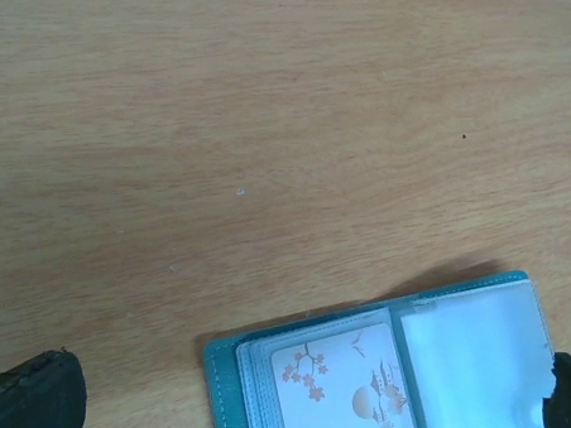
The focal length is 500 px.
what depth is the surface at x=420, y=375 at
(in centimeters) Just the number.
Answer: 21
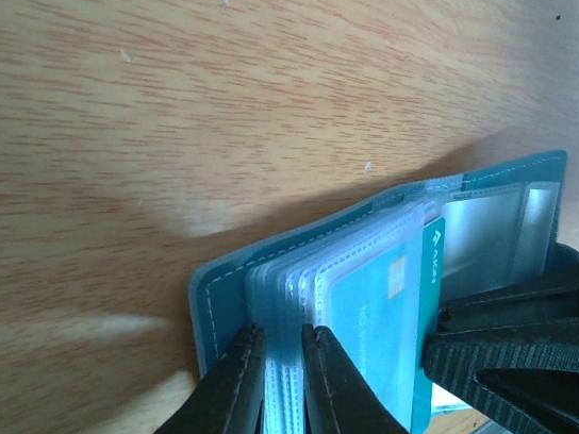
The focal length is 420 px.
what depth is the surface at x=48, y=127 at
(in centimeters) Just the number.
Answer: 7
